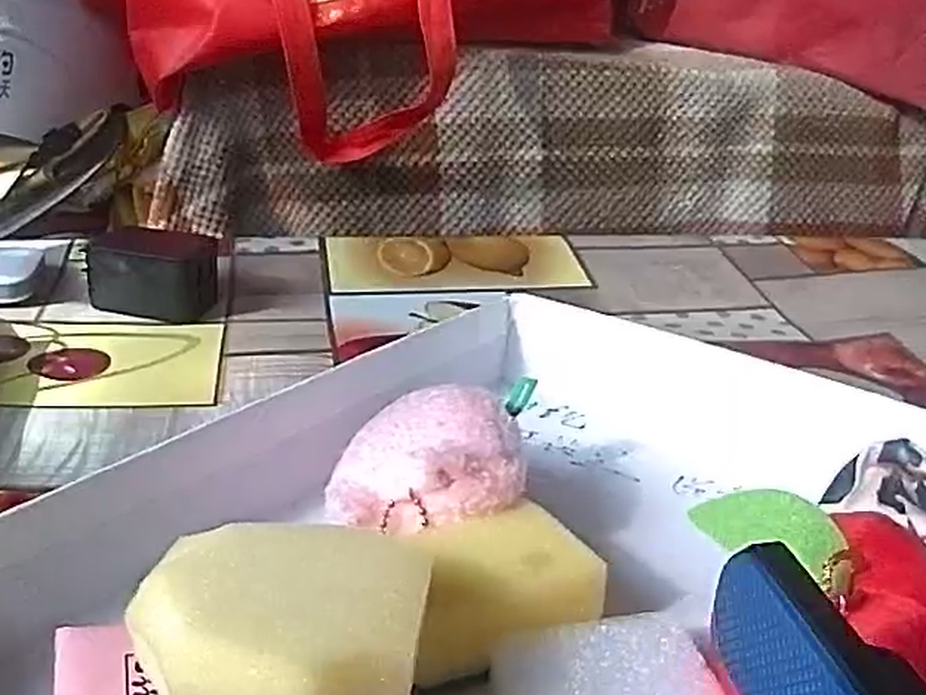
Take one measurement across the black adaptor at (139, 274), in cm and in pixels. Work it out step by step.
Actual size ~ 7.4 cm
Edges: (85, 268), (219, 283)
Apparent size = sqrt((219 - 85)**2 + (283 - 268)**2) = 135 px
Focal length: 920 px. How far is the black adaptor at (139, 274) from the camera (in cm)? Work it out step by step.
Distance = focal length * actual size / apparent size = 920 * 7.4 / 135 = 50.4 cm
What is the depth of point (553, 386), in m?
0.392
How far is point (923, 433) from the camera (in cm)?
28.6
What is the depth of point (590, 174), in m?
0.705
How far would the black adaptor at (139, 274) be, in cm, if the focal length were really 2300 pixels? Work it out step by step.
Distance = focal length * actual size / apparent size = 2300 * 7.4 / 135 = 126.1 cm
